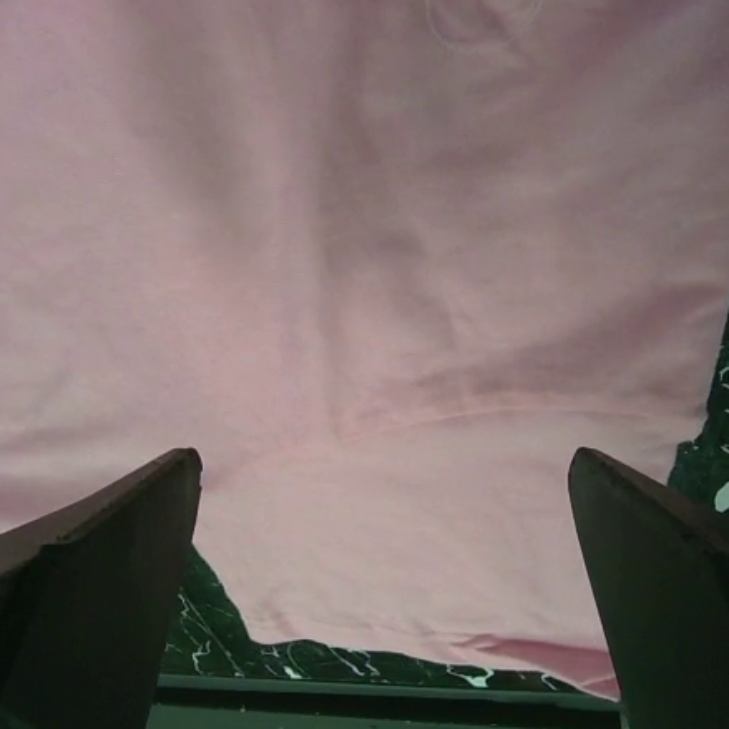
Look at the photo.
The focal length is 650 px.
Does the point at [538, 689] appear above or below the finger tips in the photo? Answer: below
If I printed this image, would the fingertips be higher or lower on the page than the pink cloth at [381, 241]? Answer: lower
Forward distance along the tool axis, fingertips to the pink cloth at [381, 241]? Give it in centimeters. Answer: 6.7
